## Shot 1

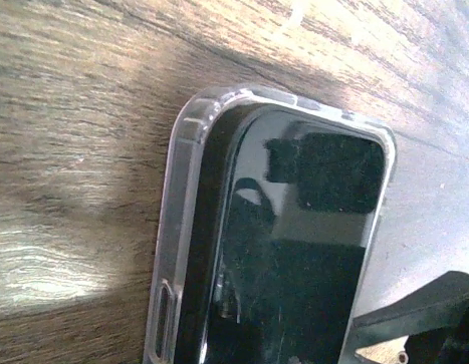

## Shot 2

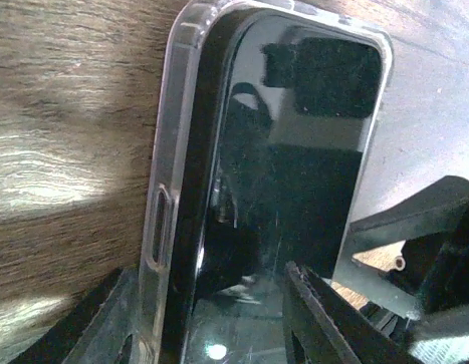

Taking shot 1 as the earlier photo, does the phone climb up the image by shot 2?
yes
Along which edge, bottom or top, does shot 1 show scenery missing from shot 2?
top
